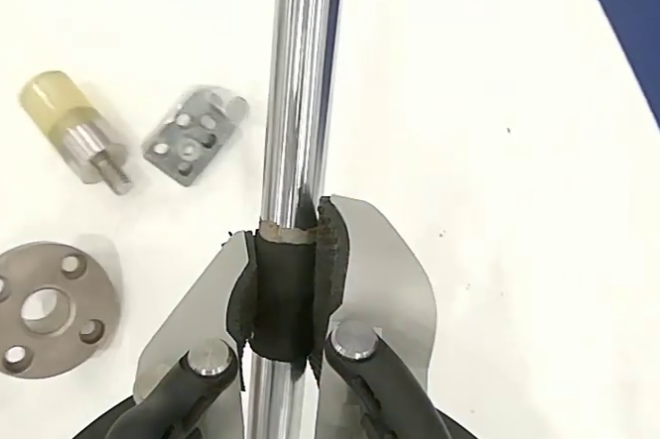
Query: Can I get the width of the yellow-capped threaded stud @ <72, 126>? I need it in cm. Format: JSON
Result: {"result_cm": 2.4}
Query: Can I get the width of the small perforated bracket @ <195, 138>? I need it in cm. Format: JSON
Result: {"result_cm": 2.6}
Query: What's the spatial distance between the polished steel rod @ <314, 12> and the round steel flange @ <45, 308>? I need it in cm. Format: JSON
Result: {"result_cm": 16.5}
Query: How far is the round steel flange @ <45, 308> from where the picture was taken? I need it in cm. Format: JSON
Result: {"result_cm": 20.0}
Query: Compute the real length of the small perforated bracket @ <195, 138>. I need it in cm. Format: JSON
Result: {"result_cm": 4.7}
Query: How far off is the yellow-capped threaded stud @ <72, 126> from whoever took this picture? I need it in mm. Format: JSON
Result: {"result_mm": 202}
